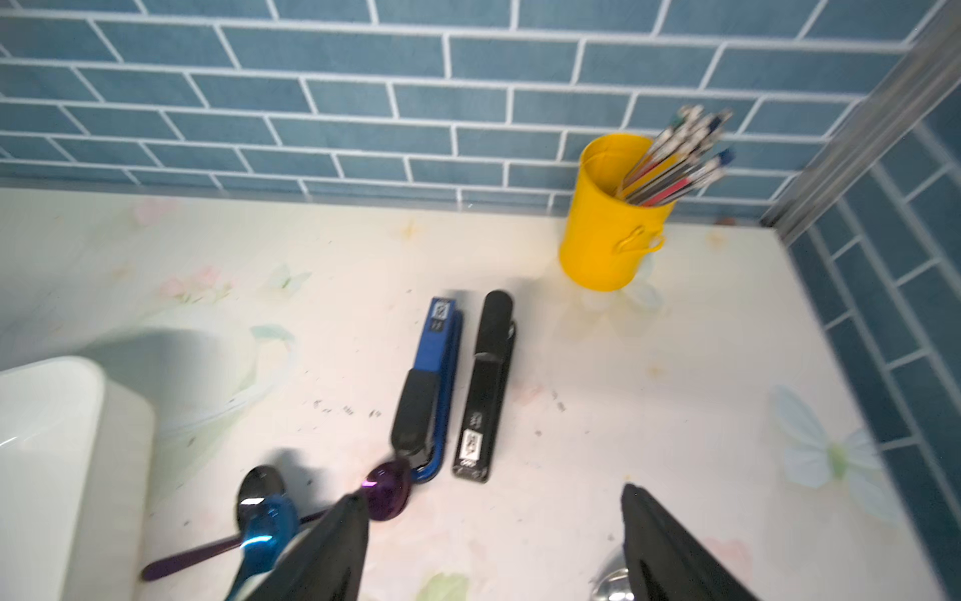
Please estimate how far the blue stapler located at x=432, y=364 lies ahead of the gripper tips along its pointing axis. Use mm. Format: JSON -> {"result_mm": 171}
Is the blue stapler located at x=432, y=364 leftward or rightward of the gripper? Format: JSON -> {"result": "left"}
